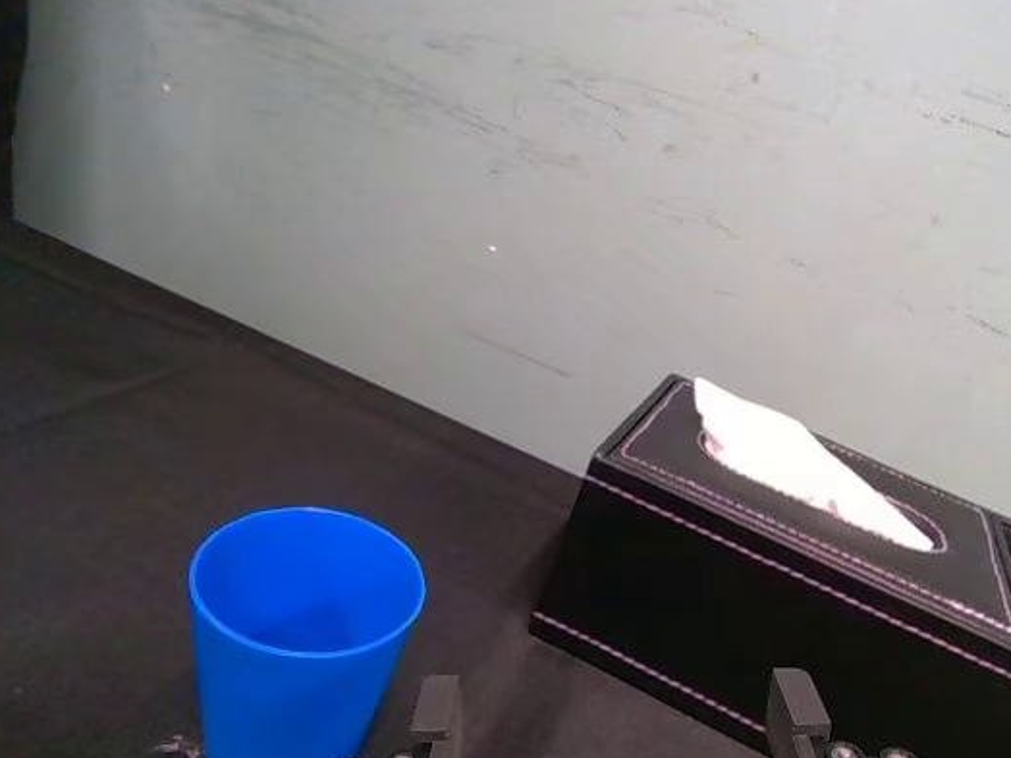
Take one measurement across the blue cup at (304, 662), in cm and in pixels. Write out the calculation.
True size ~ 5.3 cm
Opposite edges: (199, 672), (397, 654)
Size in pixels = sqrt((397 - 199)**2 + (672 - 654)**2) = 199 px
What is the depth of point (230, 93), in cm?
75.7
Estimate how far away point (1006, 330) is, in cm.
59.1
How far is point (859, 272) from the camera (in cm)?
61.3
